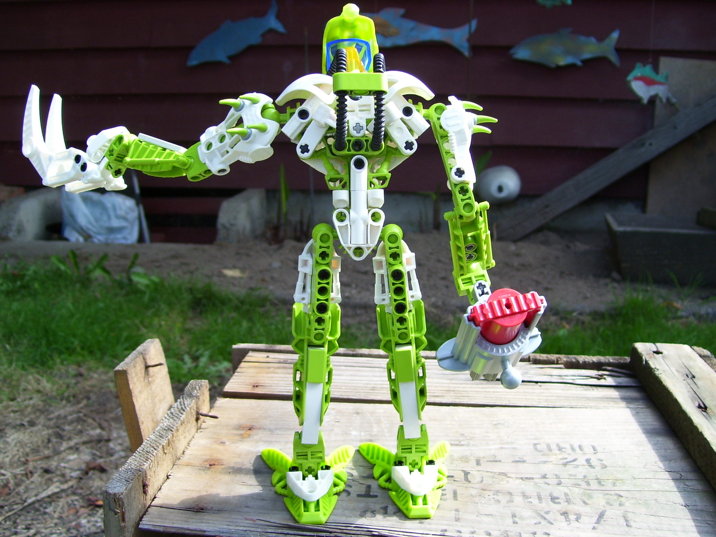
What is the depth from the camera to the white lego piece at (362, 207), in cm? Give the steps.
Opposite edges: (358, 154), (358, 260)
Physical span across the line of sight ≈ 4.8 cm
Span in pixels = 260 - 154 = 106 px
Focal length ≈ 740 px
Distance = focal length × physical span / span in pixels = 740 × 4.8 / 106 = 33.5 cm
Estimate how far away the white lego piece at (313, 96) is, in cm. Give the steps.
Opposite edges: (329, 75), (282, 131)
Physical span across the line of sight ≈ 3.4 cm
Span in pixels = √((329 - 282)² + (131 - 75)²) = 73 px
Distance = focal length × physical span / span in pixels = 740 × 3.4 / 73 = 34.5 cm
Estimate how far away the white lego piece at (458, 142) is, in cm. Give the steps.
Opposite edges: (460, 100), (456, 183)
Physical span across the line of sight ≈ 3.9 cm
Span in pixels = √((460 - 456)² + (183 - 100)²) = 83 px
Distance = focal length × physical span / span in pixels = 740 × 3.9 / 83 = 34.8 cm
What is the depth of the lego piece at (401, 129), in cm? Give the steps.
Opposite edges: (385, 104), (410, 154)
Physical span across the line of sight ≈ 2.6 cm
Span in pixels = √((410 - 385)² + (154 - 104)²) = 56 px
Distance = focal length × physical span / span in pixels = 740 × 2.6 / 56 = 34.4 cm
